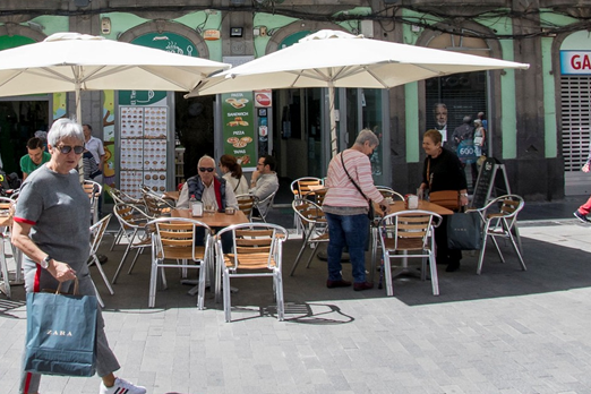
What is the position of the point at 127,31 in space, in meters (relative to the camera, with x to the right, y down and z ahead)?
(-3.41, -3.36, 12.44)

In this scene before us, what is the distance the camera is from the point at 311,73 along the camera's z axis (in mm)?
7862

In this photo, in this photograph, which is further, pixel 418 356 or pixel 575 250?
pixel 575 250

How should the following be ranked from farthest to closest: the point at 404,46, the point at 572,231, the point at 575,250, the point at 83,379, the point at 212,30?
the point at 212,30
the point at 572,231
the point at 575,250
the point at 404,46
the point at 83,379

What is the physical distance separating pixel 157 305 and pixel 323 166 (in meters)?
7.95

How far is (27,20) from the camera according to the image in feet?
40.6

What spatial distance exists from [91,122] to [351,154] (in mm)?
7799

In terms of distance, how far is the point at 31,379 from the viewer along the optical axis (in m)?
3.51

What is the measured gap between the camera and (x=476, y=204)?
8583 millimetres

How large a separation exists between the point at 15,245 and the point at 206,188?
3.43m

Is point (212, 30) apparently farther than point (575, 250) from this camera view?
Yes

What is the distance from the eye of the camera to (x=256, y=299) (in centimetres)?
613

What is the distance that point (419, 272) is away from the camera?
712cm

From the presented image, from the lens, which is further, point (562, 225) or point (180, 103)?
point (180, 103)

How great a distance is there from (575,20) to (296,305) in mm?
10996

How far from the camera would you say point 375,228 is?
22.6 ft

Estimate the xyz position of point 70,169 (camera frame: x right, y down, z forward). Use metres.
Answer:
(-1.27, -0.16, 3.51)

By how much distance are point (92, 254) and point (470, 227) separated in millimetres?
3937

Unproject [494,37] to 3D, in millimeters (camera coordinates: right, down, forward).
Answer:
(4214, -3387, 13371)

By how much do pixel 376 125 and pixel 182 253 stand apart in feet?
27.3

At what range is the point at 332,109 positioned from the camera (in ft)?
26.2

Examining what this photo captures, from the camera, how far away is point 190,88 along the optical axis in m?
8.44

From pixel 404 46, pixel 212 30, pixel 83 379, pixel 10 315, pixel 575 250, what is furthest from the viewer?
pixel 212 30
